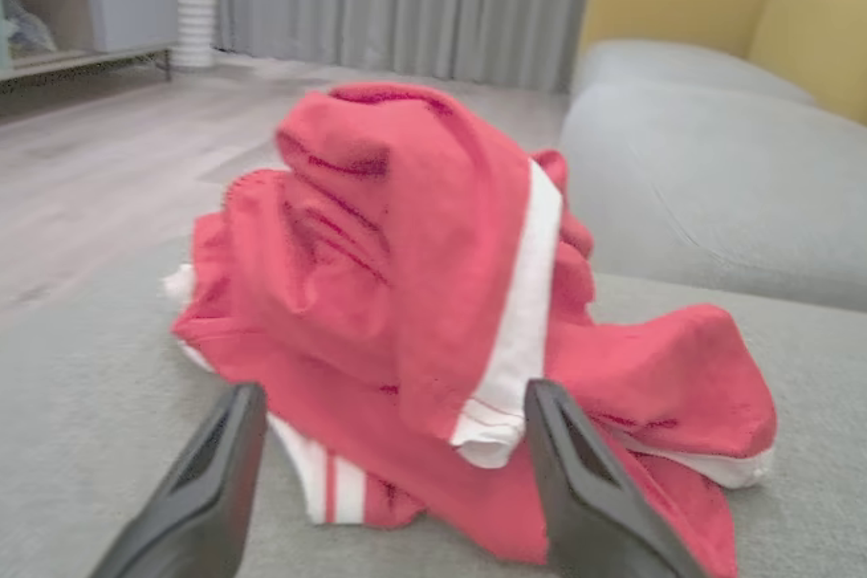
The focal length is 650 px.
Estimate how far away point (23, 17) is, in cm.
215.4
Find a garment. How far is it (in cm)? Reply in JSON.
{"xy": [357, 325], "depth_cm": 21.3}
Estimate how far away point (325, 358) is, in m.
0.22
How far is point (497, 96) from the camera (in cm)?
316.4
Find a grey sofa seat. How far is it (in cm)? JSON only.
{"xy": [740, 192], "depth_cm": 69.1}
